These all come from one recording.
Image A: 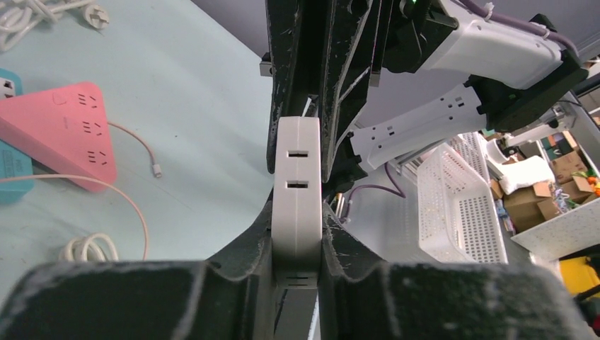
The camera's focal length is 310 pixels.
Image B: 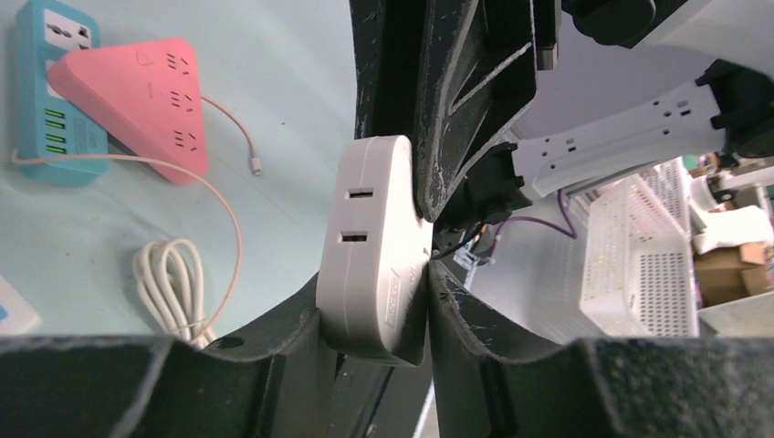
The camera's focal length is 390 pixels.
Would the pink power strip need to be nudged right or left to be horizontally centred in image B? Right.
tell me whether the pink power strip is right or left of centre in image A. Left.
